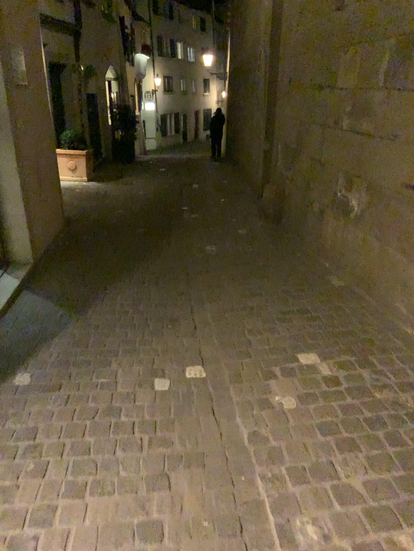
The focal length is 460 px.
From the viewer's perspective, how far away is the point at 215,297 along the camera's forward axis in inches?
132

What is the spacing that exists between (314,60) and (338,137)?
94 centimetres

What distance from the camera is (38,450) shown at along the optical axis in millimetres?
1864

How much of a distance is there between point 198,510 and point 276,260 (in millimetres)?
2669

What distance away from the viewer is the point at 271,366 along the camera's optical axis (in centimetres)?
249

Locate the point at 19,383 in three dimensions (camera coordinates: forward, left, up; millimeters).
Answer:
(2291, 932, -568)

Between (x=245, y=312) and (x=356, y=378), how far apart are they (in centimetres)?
96

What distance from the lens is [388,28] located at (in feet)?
9.39

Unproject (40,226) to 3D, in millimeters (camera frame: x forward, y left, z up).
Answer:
(4133, 1487, 392)

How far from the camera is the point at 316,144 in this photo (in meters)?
4.05

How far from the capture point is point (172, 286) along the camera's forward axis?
11.6 ft

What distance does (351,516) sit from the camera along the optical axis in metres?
1.58

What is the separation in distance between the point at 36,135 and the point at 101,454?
3.17 metres

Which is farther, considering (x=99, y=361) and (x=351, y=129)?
(x=351, y=129)

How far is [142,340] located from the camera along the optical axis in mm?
2752

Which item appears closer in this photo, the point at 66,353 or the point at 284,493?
the point at 284,493

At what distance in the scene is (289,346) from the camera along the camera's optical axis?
8.76ft

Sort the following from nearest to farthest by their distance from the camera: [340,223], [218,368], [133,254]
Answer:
[218,368], [340,223], [133,254]

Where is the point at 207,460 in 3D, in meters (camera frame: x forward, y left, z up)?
(1.84, 0.00, -0.77)

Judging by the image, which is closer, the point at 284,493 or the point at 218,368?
the point at 284,493

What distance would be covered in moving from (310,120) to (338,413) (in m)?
2.94

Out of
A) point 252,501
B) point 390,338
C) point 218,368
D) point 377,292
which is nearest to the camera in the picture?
point 252,501

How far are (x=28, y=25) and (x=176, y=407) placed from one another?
3631 mm
